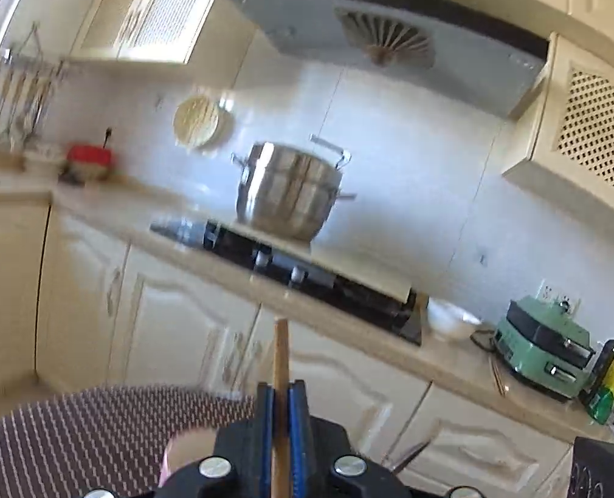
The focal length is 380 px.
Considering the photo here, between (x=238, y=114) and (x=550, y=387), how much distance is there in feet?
4.829

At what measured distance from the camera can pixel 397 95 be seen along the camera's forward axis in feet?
4.299

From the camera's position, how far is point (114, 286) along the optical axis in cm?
98.0

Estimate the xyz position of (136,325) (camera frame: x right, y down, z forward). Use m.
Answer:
(-0.478, 0.206, 0.955)

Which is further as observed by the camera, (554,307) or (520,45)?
(554,307)

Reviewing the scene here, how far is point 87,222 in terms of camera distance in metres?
1.002

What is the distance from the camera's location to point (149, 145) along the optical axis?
160.0 centimetres

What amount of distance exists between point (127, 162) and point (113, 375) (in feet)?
3.527

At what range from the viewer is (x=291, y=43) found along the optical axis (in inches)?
50.44

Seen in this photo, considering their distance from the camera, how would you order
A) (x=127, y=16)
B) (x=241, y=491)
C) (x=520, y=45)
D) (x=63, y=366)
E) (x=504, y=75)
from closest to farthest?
(x=241, y=491) → (x=520, y=45) → (x=504, y=75) → (x=63, y=366) → (x=127, y=16)

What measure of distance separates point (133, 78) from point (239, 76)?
23.78 inches

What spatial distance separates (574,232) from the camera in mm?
1146

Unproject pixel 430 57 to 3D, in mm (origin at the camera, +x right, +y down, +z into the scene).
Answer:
(384, -600, 1004)

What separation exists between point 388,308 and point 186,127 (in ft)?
3.672

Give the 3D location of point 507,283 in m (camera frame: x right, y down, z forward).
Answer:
(0.740, 0.104, 1.234)

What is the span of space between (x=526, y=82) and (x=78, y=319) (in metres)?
1.548

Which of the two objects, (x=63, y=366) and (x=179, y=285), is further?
(x=63, y=366)

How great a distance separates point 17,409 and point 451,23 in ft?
3.691

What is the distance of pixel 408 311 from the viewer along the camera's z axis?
41.28 inches

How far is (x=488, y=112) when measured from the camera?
1.217 metres

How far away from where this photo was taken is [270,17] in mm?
1089

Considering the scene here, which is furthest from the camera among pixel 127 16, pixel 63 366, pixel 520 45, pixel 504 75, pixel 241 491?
pixel 127 16

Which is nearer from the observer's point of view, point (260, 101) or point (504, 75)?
point (504, 75)
